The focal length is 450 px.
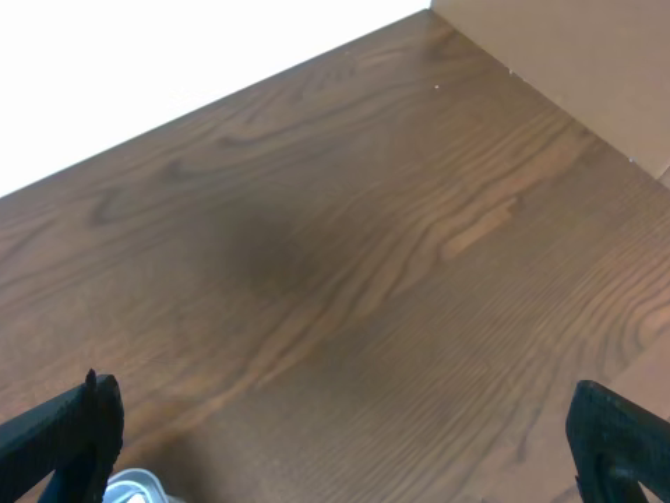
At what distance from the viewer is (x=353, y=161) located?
1.785 feet

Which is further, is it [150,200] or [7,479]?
[150,200]

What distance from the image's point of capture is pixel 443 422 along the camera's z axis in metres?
0.391

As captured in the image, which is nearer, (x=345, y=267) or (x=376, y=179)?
(x=345, y=267)

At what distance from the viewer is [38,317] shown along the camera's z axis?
17.35 inches

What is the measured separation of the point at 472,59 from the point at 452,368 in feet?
1.491

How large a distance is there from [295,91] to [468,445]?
47.1 centimetres

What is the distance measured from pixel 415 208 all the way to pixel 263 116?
23.3 centimetres

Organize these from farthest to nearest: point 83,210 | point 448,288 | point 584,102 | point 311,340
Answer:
point 584,102
point 83,210
point 448,288
point 311,340

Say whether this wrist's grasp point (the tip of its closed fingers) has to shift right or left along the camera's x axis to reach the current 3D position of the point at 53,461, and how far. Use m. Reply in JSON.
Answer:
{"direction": "left", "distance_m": 0.048}

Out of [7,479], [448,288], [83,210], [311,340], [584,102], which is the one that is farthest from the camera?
[584,102]

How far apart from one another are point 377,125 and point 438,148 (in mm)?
84

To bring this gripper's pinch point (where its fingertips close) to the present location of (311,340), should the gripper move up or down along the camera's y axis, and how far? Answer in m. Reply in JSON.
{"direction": "down", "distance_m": 0.049}

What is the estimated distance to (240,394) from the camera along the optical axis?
15.90 inches

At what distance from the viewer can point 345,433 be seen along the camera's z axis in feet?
1.268

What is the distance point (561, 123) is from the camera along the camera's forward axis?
1.897 ft

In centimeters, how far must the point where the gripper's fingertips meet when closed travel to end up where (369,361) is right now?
33.2

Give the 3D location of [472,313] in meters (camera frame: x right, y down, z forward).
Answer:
(0.135, 0.061, 0.443)

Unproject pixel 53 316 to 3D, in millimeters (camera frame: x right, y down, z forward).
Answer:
(-273, 63, 442)

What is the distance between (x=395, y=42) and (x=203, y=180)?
1.175 feet

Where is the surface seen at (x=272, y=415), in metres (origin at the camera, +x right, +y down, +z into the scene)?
(-0.054, 0.143, 0.395)

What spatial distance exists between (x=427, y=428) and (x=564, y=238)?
0.259m

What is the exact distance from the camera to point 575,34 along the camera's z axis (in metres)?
0.526

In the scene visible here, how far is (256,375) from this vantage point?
412 millimetres

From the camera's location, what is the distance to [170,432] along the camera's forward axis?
15.29 inches

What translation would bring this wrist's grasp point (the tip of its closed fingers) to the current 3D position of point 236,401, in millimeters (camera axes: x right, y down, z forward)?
(-88, 98, 306)

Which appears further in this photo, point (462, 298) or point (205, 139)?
point (205, 139)
